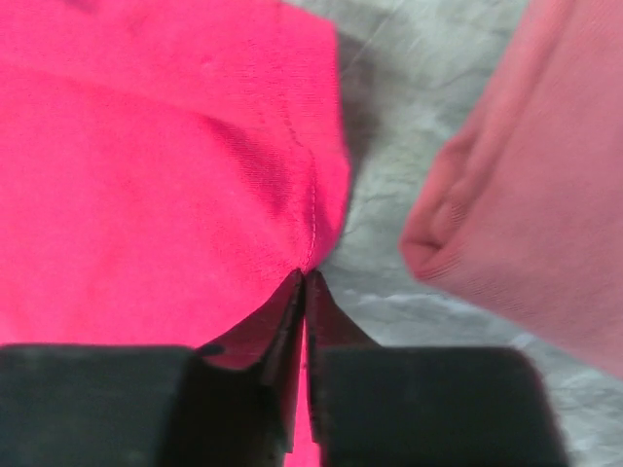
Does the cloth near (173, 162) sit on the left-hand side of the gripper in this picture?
Yes
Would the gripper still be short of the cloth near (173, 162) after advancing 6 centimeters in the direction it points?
No
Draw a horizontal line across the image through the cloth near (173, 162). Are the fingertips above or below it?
Below
